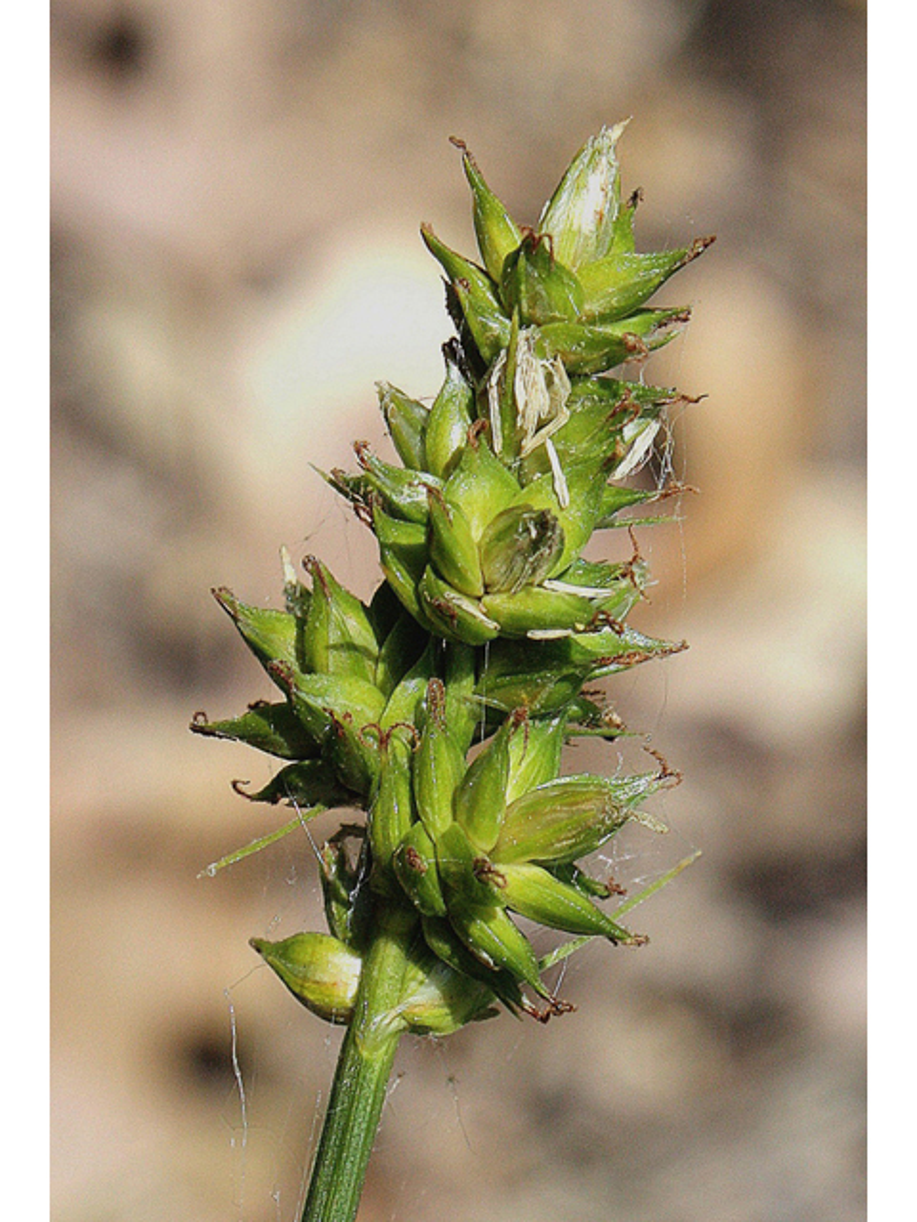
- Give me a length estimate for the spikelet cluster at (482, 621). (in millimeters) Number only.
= 25
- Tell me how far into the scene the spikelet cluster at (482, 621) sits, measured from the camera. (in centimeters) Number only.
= 5.0
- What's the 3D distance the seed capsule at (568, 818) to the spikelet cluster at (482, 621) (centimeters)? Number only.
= 0.6
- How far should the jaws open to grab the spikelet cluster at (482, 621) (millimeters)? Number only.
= 13
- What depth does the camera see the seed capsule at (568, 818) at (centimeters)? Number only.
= 4.9
